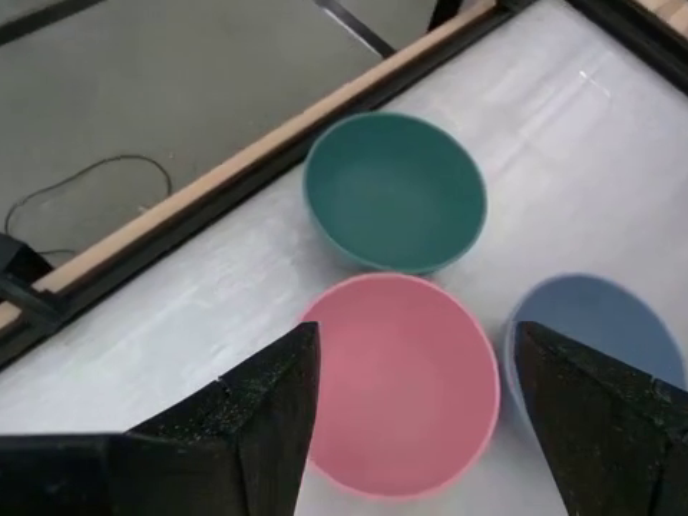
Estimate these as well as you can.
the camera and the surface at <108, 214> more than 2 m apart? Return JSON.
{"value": false}
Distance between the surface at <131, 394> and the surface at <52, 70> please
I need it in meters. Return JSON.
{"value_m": 1.300}
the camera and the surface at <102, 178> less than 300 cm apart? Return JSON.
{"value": true}
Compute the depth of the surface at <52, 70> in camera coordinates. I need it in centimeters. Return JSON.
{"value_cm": 131.4}
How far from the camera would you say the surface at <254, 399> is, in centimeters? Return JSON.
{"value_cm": 6.8}
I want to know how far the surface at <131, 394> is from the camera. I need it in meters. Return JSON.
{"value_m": 0.357}
